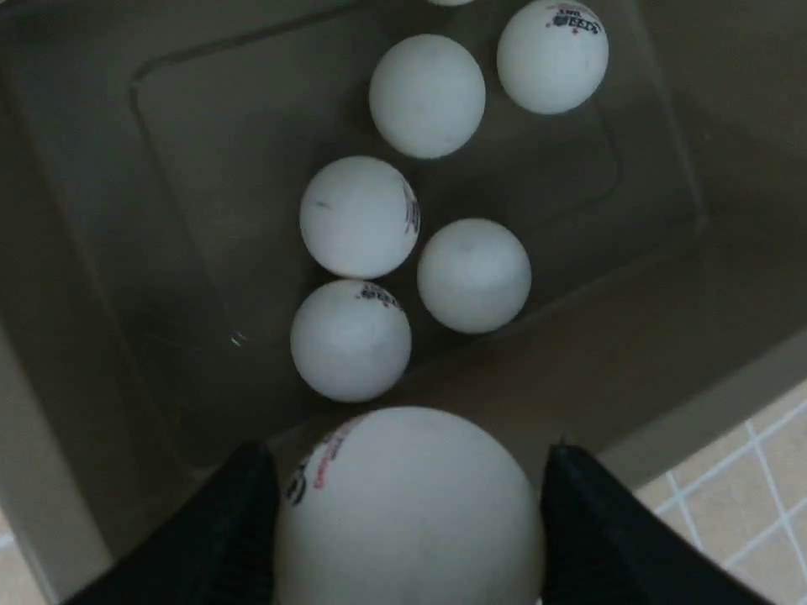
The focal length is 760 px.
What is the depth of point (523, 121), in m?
0.301
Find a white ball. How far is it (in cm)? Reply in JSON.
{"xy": [410, 522], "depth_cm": 9.8}
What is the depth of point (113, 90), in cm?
24.8
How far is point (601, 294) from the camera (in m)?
0.306
